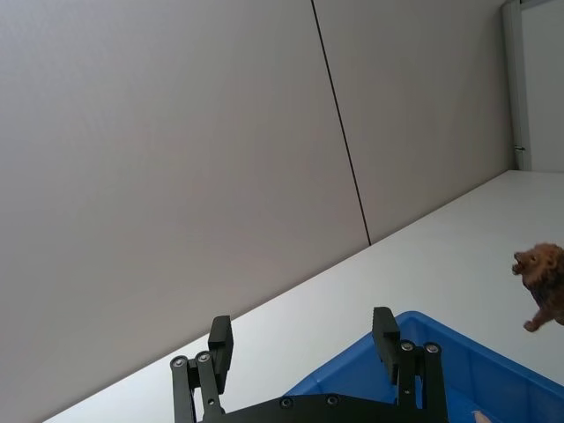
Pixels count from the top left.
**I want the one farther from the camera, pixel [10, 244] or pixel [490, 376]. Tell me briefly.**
pixel [10, 244]

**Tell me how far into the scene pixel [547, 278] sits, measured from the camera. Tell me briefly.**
Estimated at 232 mm.

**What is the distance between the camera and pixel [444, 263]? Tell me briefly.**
The camera is 536 mm from pixel [444, 263].

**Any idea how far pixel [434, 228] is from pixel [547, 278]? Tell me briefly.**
The distance is about 423 mm.

